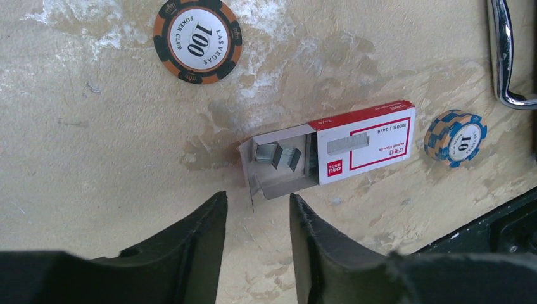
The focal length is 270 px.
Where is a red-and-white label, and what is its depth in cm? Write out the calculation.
Location: (364, 142)
Edge pixels: (358, 111), (373, 169)
Span in pixels = sqrt((373 - 358)^2 + (169 - 111)^2) = 60 px
Real span: about 3.9 cm
Distance = focal length * real span / span in pixels = 270 * 3.9 / 60 = 17.6 cm
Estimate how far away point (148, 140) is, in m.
0.139
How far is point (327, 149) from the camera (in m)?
0.158
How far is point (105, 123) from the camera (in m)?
0.130
